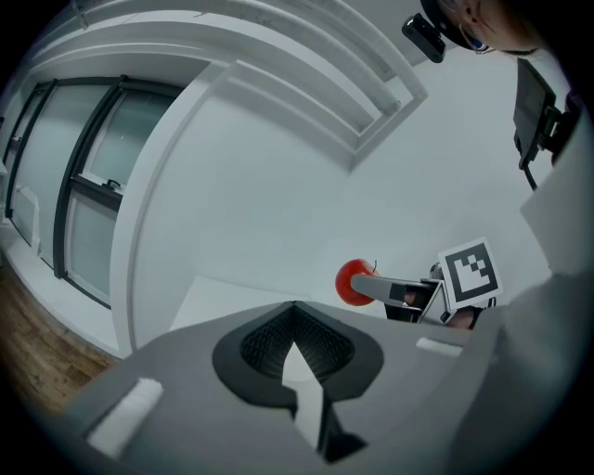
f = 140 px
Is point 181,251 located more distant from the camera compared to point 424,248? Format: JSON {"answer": true}
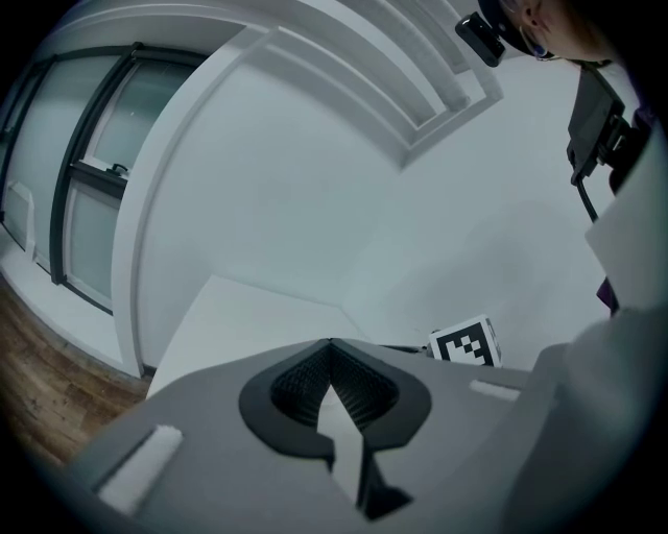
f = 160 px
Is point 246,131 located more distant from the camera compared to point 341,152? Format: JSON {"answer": false}
